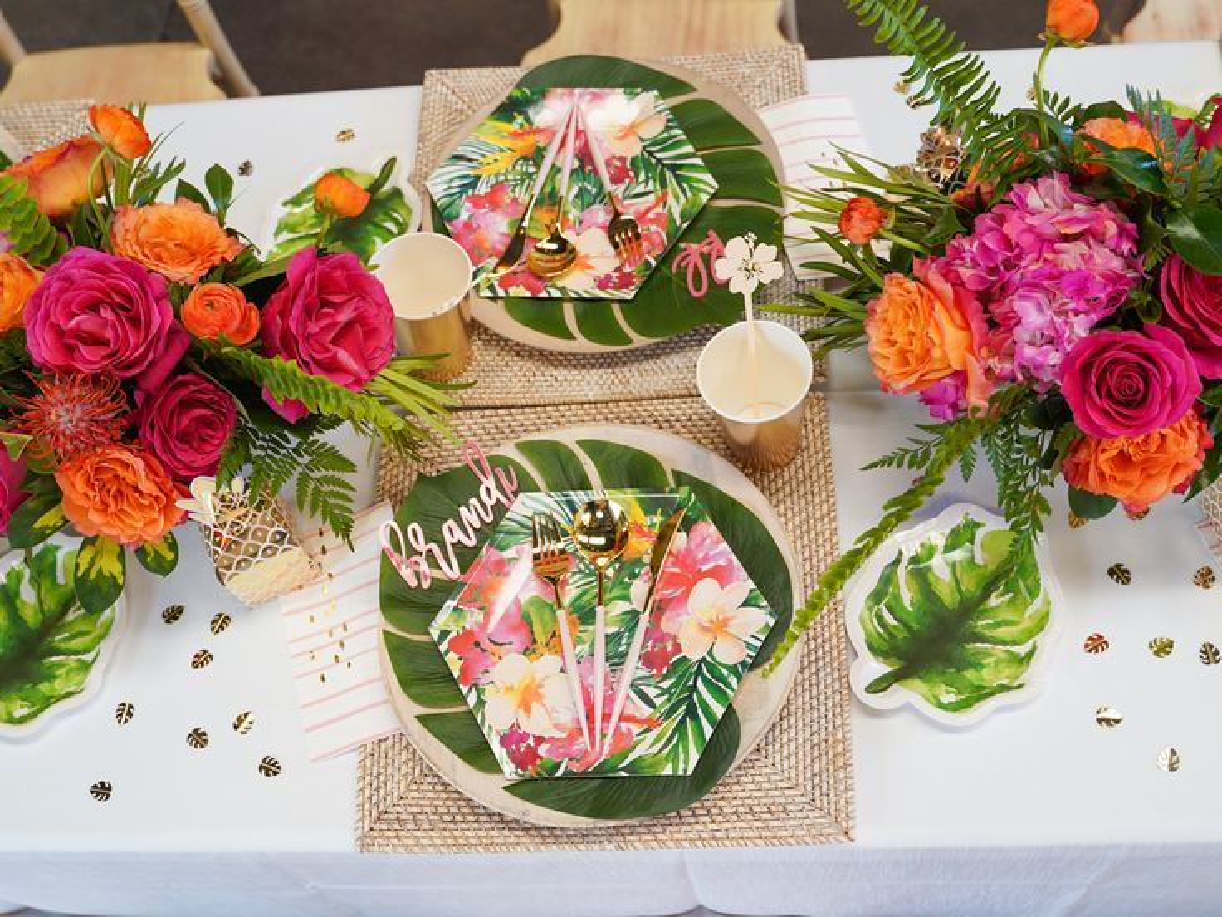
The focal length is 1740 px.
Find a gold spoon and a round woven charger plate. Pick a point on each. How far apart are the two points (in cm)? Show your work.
Gold spoon: pixel (600, 554), depth ≈ 133.4 cm
Round woven charger plate: pixel (751, 688), depth ≈ 128.1 cm
Offset in the image plane ≈ 14.8 cm
Depth offset = 133.4 − 128.1 = 5.3 cm
Total distance = √(offset in the image plane² + depth offset²) = √(14.8² + 5.3²) = 15.7 cm
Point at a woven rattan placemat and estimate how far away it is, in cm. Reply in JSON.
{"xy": [752, 789], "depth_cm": 126.8}
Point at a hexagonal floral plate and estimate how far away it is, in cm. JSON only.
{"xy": [669, 663], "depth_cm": 129.1}
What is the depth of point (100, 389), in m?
1.21
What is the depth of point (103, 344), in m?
1.19
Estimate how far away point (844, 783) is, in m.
1.27
